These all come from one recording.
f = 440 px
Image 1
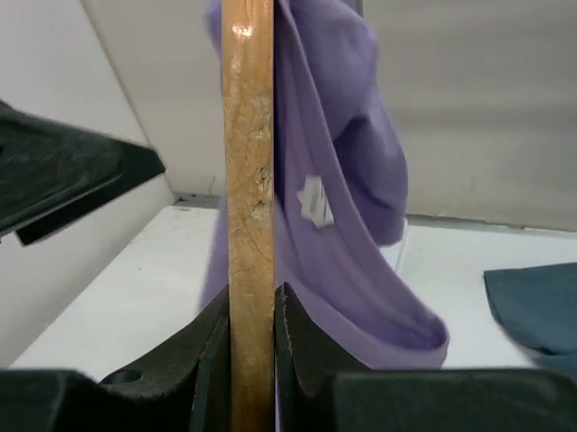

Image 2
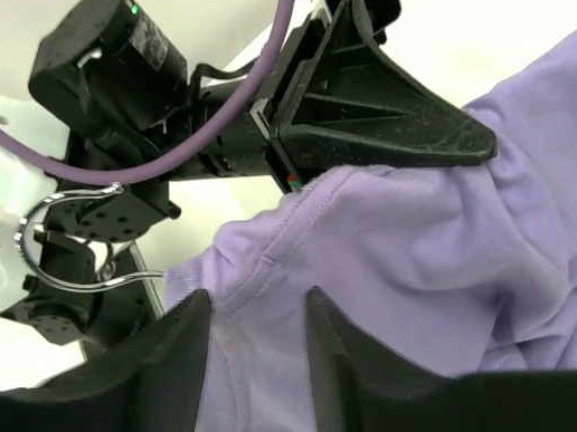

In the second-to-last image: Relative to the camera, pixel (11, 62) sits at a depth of 0.66 metres.
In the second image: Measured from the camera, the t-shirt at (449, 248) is 0.17 metres away.
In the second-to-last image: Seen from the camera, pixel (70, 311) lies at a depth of 0.73 metres.
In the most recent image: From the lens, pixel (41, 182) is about 0.26 metres away.
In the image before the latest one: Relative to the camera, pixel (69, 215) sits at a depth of 0.20 metres.
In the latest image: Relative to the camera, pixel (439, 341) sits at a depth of 0.20 metres.
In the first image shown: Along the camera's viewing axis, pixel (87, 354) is 0.64 metres out.
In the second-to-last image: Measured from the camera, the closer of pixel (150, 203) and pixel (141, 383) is pixel (141, 383).
